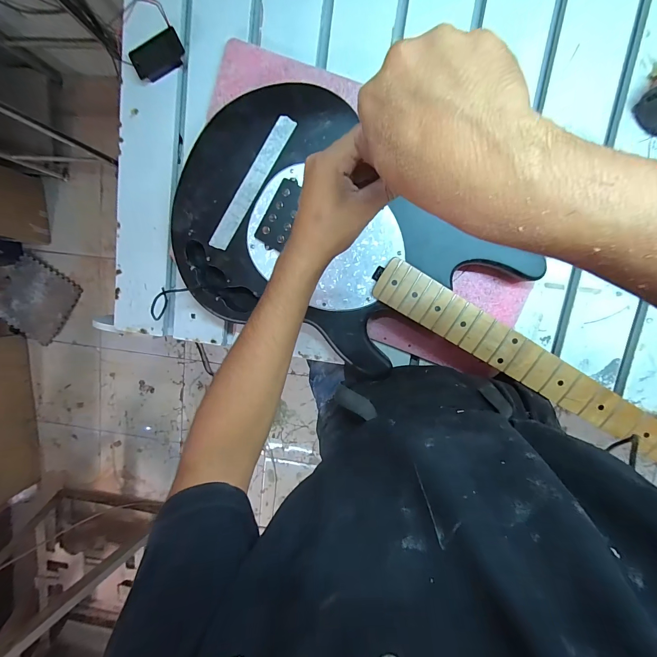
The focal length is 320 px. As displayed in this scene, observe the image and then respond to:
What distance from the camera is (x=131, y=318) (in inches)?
21.53

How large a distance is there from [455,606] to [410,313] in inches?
12.58

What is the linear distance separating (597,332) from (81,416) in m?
1.952

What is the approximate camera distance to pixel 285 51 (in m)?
0.458

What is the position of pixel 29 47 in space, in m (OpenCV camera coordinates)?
(-1.038, -0.976, 1.113)

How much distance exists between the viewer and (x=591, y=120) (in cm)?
44.2

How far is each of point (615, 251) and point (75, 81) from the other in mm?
1861

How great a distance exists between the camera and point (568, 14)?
1.406 feet

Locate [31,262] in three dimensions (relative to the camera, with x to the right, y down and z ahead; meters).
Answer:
(-1.258, -0.279, 1.355)

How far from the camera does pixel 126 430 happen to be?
145.1 cm

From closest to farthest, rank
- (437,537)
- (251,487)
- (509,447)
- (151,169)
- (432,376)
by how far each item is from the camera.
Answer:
(437,537) → (509,447) → (432,376) → (151,169) → (251,487)

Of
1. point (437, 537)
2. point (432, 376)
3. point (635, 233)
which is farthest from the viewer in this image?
point (432, 376)

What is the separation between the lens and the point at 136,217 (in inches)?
20.18

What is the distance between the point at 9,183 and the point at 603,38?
1707 mm

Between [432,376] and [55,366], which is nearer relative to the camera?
[432,376]

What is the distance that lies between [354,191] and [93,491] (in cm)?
189.6

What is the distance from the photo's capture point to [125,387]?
145.9 centimetres

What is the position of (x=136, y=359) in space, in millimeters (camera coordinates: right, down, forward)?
(-858, 138, 1427)

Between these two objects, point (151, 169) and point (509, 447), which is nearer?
point (509, 447)

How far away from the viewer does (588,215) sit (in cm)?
14.5

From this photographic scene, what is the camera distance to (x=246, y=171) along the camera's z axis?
440mm

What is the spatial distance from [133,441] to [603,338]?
5.686ft

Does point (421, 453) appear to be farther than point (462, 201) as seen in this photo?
Yes
